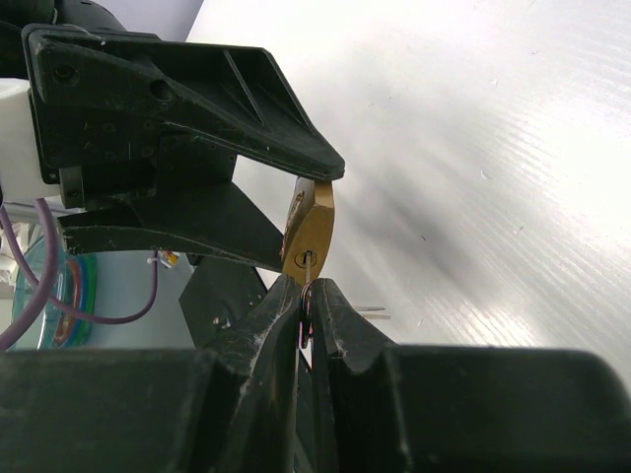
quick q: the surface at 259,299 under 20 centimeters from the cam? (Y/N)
N.

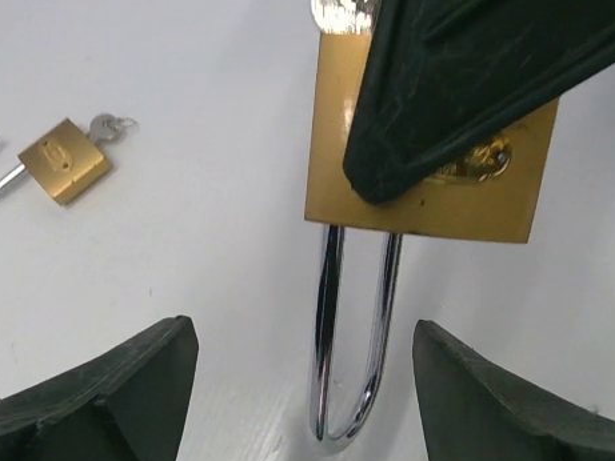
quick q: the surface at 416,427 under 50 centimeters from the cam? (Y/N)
Y.

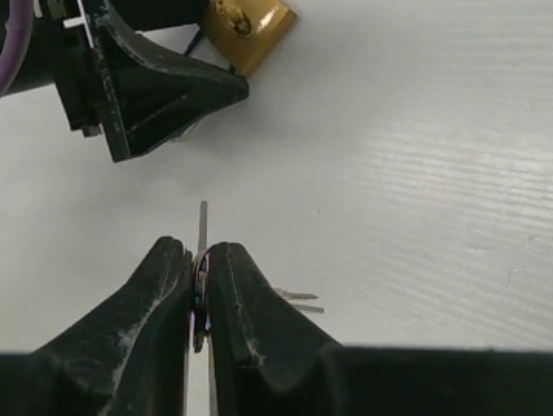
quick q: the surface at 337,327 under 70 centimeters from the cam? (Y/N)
Y.

